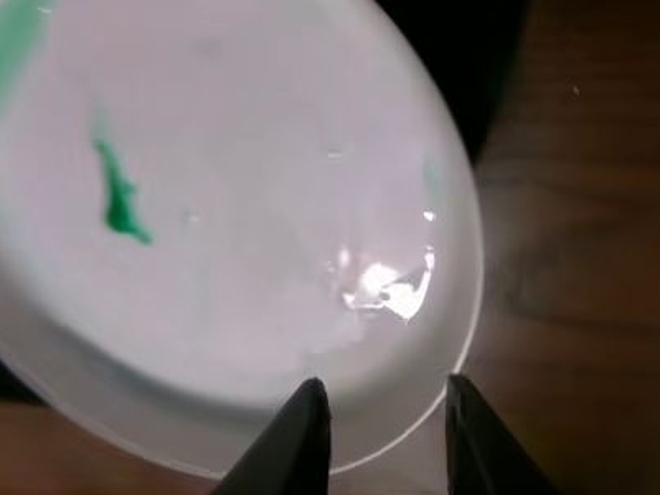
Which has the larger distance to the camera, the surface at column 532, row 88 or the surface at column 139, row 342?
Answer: The more distant is the surface at column 139, row 342.
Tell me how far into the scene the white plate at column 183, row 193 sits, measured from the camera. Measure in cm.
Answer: I'd say 18.4 cm.
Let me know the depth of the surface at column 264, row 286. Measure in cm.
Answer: Its depth is about 19.5 cm.
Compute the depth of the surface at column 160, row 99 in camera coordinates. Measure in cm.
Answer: The depth is 16.8 cm.
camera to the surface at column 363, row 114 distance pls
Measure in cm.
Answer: Approximately 15.5 cm.
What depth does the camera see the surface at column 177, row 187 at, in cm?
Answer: The surface at column 177, row 187 sits about 18.3 cm away.
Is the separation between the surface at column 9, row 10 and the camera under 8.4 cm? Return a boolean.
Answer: false
